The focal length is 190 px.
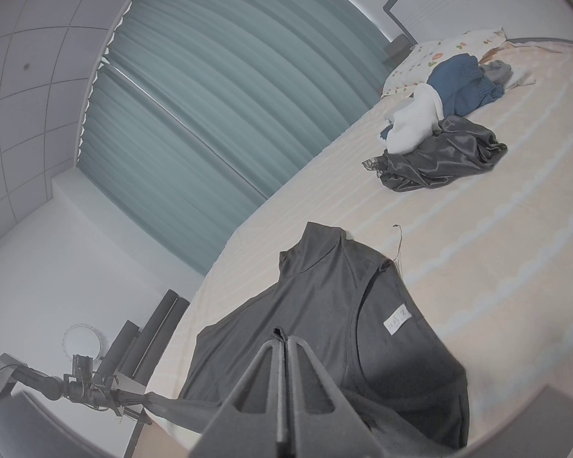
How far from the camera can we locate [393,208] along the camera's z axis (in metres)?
0.31

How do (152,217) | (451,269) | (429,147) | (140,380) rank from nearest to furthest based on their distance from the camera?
(451,269), (429,147), (140,380), (152,217)

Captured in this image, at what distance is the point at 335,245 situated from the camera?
348 mm

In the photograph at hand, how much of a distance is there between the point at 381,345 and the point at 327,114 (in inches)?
62.48

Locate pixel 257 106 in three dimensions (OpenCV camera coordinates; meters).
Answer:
(-0.220, -0.981, 1.357)

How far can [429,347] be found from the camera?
131 mm

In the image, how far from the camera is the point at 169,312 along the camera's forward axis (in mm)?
2006

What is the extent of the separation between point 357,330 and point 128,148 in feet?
8.21

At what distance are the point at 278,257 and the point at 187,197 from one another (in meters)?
1.78

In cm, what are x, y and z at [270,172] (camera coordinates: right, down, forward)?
(-14.1, -50.5, 166.7)

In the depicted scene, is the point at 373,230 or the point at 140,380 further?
the point at 140,380

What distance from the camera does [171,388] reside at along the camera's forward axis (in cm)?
42.6

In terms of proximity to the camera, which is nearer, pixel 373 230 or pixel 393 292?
pixel 393 292

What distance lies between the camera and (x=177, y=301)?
84.77 inches

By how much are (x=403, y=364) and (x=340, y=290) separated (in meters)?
0.14

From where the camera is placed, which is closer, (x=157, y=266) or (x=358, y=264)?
(x=358, y=264)

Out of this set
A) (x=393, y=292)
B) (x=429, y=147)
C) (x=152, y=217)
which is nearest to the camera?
(x=393, y=292)

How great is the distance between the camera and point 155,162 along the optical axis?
1.70 meters

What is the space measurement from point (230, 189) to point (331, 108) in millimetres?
1160

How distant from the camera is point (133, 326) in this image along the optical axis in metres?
1.60

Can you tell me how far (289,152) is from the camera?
5.095 ft

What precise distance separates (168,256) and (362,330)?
9.224ft

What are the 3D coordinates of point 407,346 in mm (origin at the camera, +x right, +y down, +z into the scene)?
(122, 114, 148)
